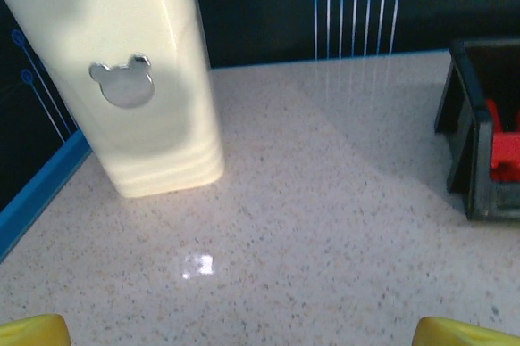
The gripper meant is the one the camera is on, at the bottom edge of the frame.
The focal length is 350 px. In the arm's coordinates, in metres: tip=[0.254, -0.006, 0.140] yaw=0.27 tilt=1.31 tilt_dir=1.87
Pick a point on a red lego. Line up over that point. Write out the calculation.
Red lego: at (507, 152)
Where the gripper would land: below the image
Gap right in the image ≈ 0.180 m
Gap up in the image ≈ 0.163 m
Image right, in the arm's axes = (cos(yaw), sin(yaw)) = (cos(0.27), sin(0.27)) = (0.964, 0.267)
Image up, in the arm's axes = (-sin(yaw), cos(yaw)) = (-0.267, 0.964)
Move = gap right * image right + gap up * image up = 0.180 * (0.964, 0.267) + 0.163 * (-0.267, 0.964) = (0.130, 0.205) m
New position = tip + move = (0.254, -0.006) + (0.130, 0.205) = (0.384, 0.199) m
Length of the move = sqrt(0.130^2 + 0.205^2) = 0.243 m
Already lined up (within 0.02 m)? 0.243 >= 0.02, so no
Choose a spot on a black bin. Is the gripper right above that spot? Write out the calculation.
Black bin: at (475, 174)
Where the gripper would land: below the image
Gap right in the image ≈ 0.149 m
Gap up in the image ≈ 0.141 m
Image right, in the arm's axes = (cos(yaw), sin(yaw)) = (cos(0.27), sin(0.27)) = (0.964, 0.267)
Image up, in the arm's axes = (-sin(yaw), cos(yaw)) = (-0.267, 0.964)
Move = gap right * image right + gap up * image up = 0.149 * (0.964, 0.267) + 0.141 * (-0.267, 0.964) = (0.106, 0.176) m
New position = tip + move = (0.254, -0.006) + (0.106, 0.176) = (0.360, 0.170) m
Length of the move = sqrt(0.106^2 + 0.176^2) = 0.205 m
Lined up (within 0.02 m)? 0.205 >= 0.02, so no
